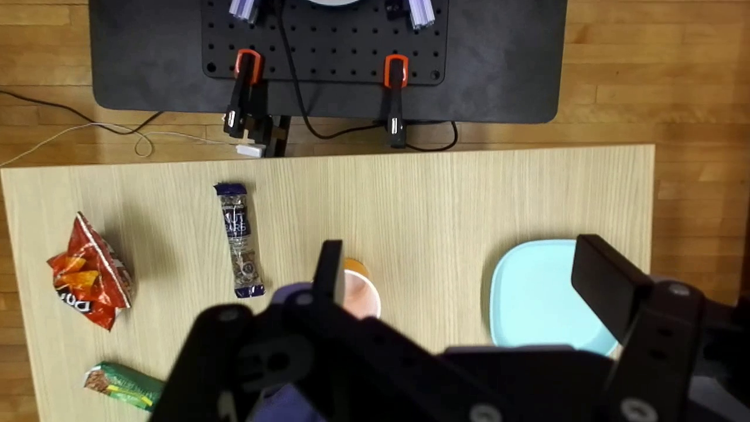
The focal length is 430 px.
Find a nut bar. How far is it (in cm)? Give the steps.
Pixel: (238, 240)
Opposite edges: (229, 182), (251, 297)
Apparent size = √((251 − 229)² + (297 − 182)²) = 117 px
Real size ≈ 16.3 cm
Distance from the camera = focal length × real size / apparent size = 430 × 16.3 / 117 = 59.9 cm
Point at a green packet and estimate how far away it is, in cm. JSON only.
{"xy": [126, 383], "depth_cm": 60.9}
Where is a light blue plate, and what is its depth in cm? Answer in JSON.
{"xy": [534, 292], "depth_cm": 61.6}
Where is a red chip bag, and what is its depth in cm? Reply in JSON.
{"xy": [94, 272], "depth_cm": 54.0}
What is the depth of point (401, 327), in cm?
62.6
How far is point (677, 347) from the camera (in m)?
0.08
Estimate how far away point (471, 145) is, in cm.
129.4
